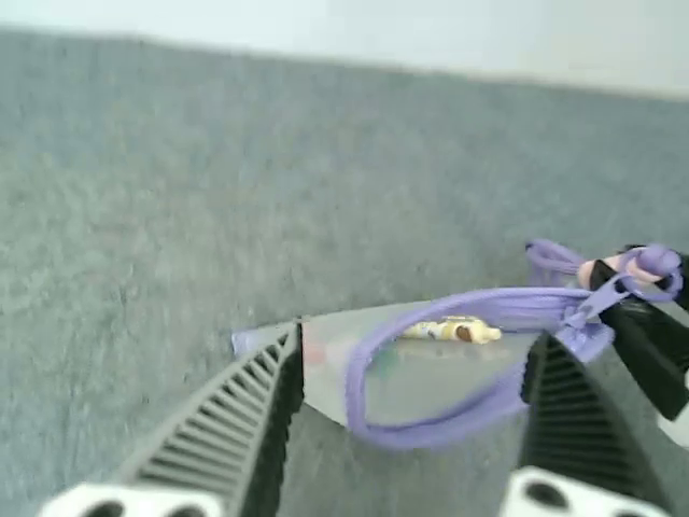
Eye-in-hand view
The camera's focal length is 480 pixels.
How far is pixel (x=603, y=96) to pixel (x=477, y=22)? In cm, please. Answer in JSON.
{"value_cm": 19.7}
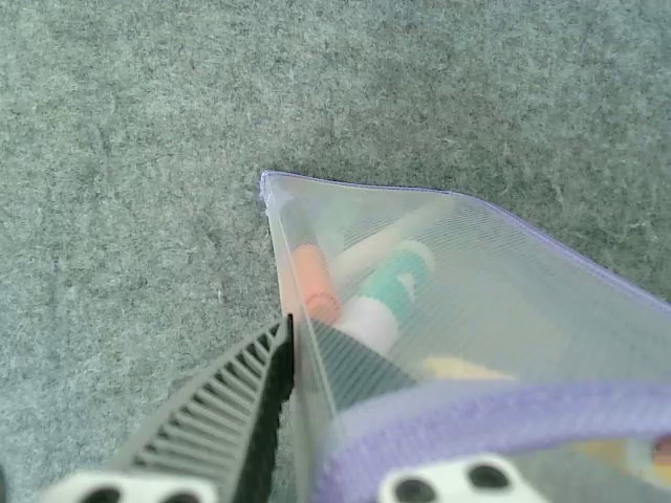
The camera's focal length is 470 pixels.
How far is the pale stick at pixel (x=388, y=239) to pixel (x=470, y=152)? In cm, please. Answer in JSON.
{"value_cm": 8.8}
